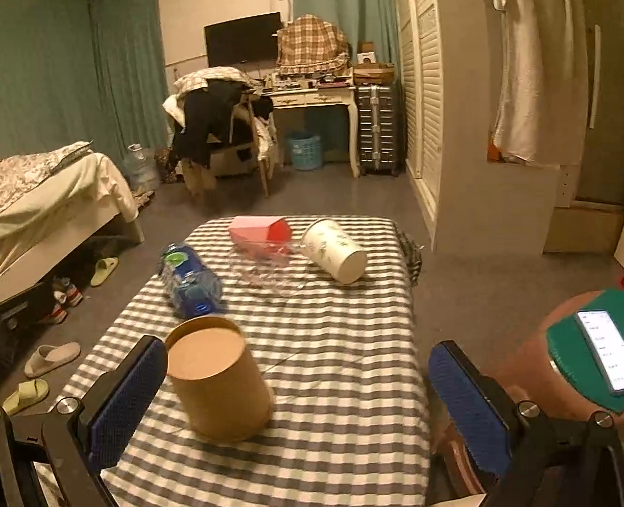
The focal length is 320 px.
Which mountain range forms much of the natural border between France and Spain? The Pyrenees.
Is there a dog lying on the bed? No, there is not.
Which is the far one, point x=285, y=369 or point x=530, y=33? point x=530, y=33
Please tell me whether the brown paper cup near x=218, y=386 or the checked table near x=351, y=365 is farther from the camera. the checked table
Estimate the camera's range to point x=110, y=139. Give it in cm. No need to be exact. approx. 300 centimetres
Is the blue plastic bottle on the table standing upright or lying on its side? The blue plastic bottle is lying on its side.
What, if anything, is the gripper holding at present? The gripper is not holding anything, as its jaws are open and empty.
